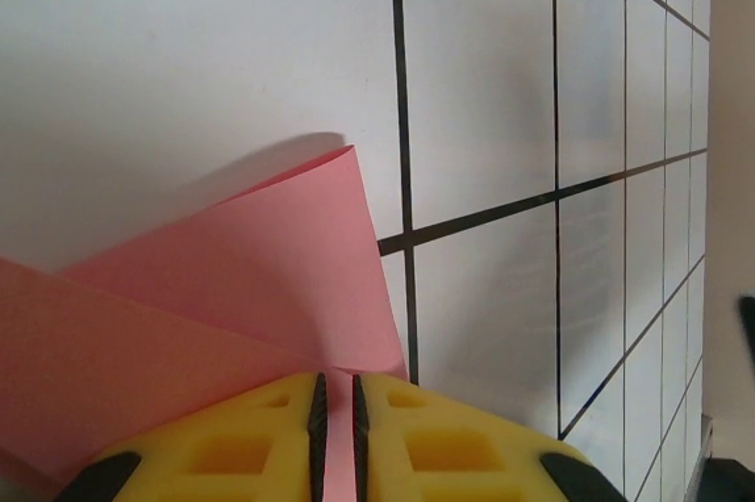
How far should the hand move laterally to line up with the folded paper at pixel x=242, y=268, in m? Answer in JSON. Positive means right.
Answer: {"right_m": -0.016}
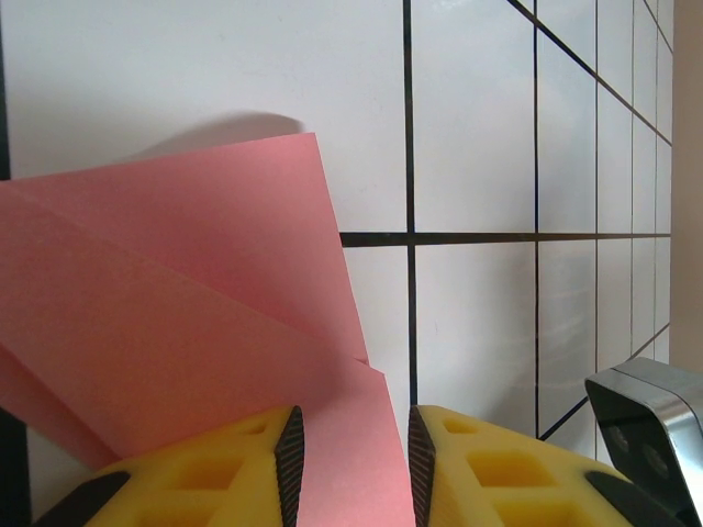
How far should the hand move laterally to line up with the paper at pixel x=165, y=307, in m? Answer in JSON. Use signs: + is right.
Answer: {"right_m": -0.034}
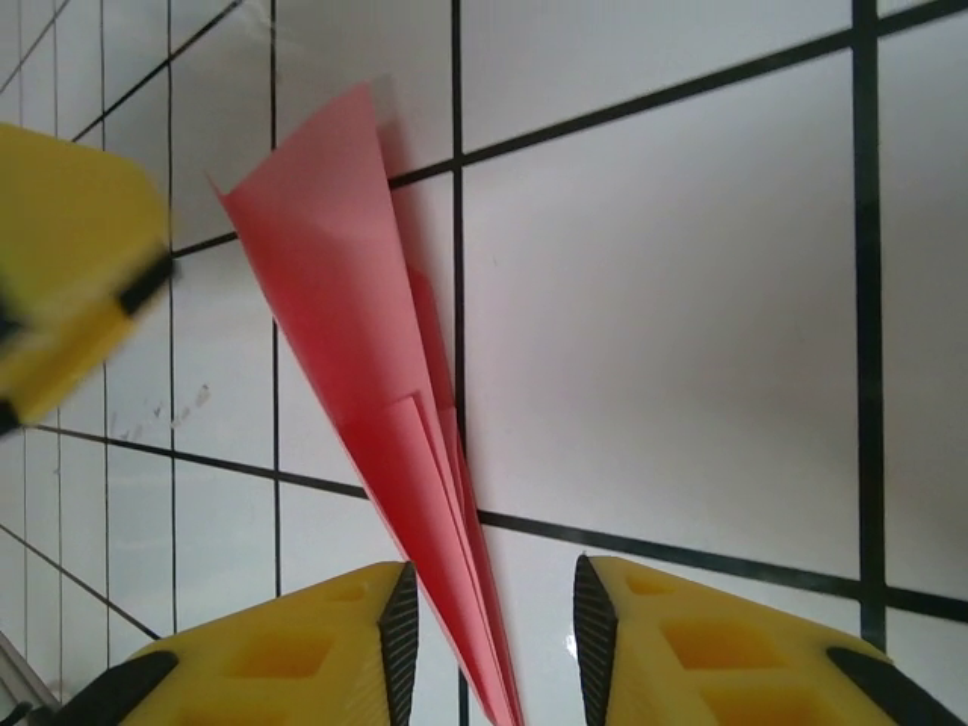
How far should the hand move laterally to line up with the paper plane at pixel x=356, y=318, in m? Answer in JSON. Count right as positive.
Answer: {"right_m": -0.044}
